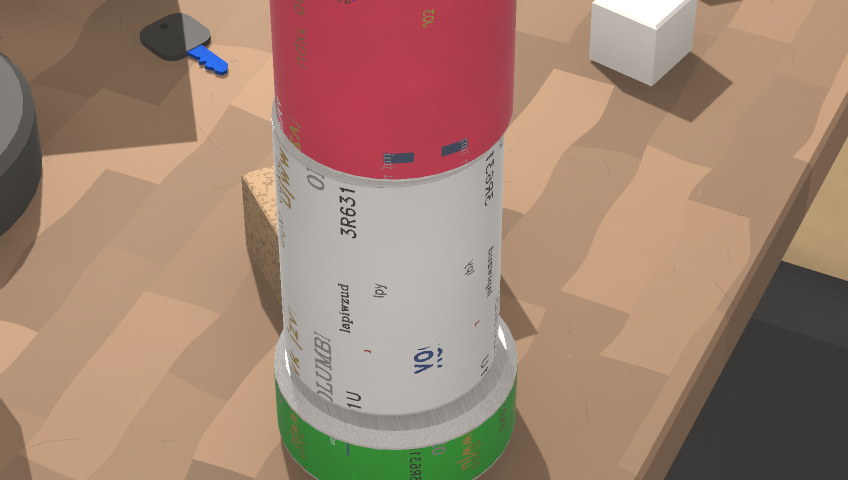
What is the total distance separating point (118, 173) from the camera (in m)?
0.91

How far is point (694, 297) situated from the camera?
2.823ft

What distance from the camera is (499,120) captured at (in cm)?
69.0

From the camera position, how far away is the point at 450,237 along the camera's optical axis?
28.14 inches

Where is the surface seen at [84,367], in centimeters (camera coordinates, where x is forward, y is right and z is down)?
(83.3, -12.4, 4.7)

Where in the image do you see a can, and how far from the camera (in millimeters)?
(389, 281), 720 millimeters

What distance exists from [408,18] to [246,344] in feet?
0.76

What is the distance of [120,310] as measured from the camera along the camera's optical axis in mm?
855

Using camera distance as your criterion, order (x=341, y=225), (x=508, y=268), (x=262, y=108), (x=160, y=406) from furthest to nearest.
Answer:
(x=262, y=108), (x=508, y=268), (x=160, y=406), (x=341, y=225)

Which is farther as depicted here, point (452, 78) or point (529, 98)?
point (529, 98)

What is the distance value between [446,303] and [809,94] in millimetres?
280

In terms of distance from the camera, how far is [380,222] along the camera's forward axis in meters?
0.70

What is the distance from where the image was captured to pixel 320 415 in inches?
30.25

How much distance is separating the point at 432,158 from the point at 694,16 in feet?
1.02

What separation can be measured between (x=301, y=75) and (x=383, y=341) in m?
0.11

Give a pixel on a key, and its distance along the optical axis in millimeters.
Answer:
(181, 41), 974 millimeters

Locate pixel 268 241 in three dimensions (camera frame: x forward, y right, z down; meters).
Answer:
(0.847, -0.058, 0.001)

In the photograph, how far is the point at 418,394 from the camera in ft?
2.48

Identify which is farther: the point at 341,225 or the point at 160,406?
the point at 160,406
